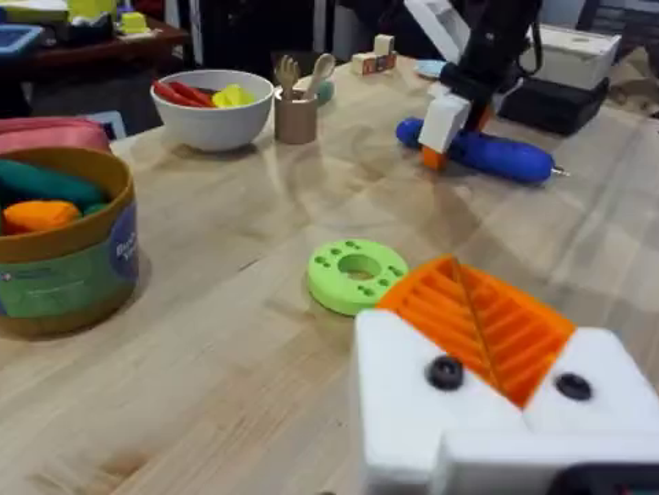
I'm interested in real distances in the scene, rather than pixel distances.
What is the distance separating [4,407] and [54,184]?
174 mm

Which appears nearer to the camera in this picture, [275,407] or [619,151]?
[275,407]

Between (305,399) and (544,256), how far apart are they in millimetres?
293

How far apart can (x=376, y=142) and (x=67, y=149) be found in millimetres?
408

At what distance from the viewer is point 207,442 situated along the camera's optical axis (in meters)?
0.316

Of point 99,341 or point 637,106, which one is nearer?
point 99,341

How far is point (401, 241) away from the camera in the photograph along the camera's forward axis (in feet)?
1.666

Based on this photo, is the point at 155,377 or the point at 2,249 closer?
the point at 2,249

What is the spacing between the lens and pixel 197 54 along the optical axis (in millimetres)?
2509

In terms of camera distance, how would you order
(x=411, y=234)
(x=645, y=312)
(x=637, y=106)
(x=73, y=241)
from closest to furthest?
(x=73, y=241) < (x=645, y=312) < (x=411, y=234) < (x=637, y=106)

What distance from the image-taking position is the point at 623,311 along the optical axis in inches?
17.18

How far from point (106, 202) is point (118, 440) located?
202 mm

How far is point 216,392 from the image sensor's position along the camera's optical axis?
0.346 meters

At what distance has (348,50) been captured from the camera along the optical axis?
2.941 metres

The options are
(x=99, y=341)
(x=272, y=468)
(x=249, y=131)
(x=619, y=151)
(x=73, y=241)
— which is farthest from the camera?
(x=619, y=151)

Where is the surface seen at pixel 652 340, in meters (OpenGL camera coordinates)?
(0.267, -0.076, -0.409)

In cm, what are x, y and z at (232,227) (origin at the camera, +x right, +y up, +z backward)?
(-9.9, 2.0, -51.2)

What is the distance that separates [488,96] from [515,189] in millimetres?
116

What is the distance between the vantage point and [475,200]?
58.4cm

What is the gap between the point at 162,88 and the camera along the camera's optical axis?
2.065 feet

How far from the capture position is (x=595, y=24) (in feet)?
5.361

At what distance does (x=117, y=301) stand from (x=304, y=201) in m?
0.236

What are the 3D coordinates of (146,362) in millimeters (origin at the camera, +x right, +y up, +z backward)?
(-134, -84, -365)
